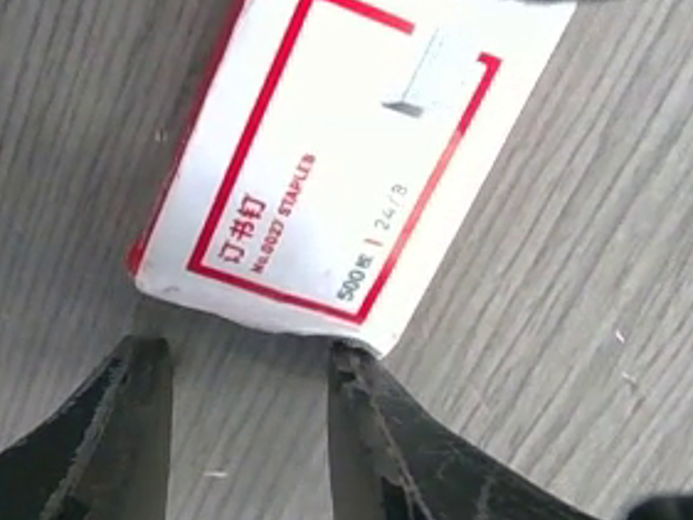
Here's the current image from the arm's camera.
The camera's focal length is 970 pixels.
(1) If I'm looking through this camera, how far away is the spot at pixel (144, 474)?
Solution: It's 4.2 inches away.
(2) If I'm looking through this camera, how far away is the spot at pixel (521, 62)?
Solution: It's 4.8 inches away.
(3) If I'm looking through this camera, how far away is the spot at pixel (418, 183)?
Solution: It's 5.1 inches away.
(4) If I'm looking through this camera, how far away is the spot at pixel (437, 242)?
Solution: It's 5.3 inches away.
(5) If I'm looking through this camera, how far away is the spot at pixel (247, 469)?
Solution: It's 6.4 inches away.
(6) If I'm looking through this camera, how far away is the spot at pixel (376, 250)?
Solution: It's 5.2 inches away.
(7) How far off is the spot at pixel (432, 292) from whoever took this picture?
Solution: Close to 5.9 inches.
